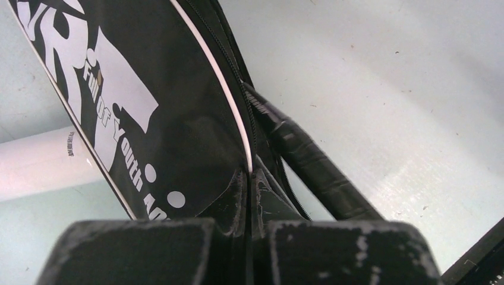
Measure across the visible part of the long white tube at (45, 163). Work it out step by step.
Real size ≈ 6.5 cm
Edges: (40, 134), (51, 190)
Size in the image = √((51 - 40)² + (190 - 134)²) = 57 px
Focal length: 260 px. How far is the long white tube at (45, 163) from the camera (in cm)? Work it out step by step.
Distance from the camera = focal length · real size / size in the image = 260 · 6.5 / 57 = 29.6 cm
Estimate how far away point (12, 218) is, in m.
0.330
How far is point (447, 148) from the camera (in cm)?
25.6
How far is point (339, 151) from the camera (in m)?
0.272
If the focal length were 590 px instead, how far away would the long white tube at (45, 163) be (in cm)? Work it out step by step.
Distance from the camera = focal length · real size / size in the image = 590 · 6.5 / 57 = 67.3 cm
